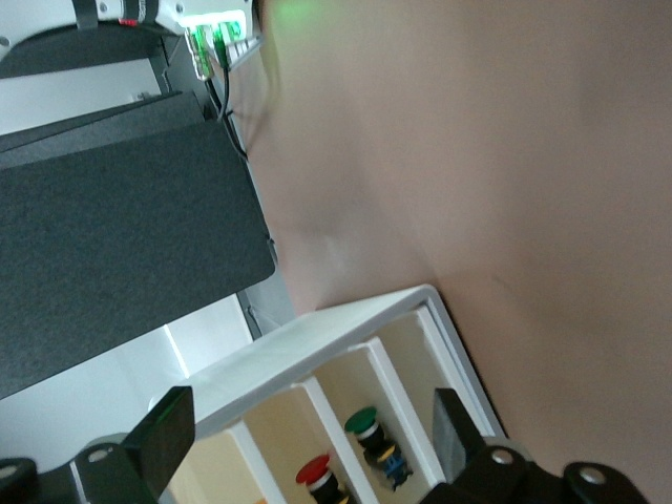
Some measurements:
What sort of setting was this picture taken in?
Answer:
It looks like an indoor workspace with dark grey panels beside a plain, brownish-pink surface.
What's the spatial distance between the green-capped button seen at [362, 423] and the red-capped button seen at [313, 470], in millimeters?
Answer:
66
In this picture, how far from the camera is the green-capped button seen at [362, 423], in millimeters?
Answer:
415
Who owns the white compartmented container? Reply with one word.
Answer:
Unknown
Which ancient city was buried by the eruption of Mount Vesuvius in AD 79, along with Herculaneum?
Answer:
Pompeii
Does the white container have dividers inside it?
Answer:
Yes, it does.
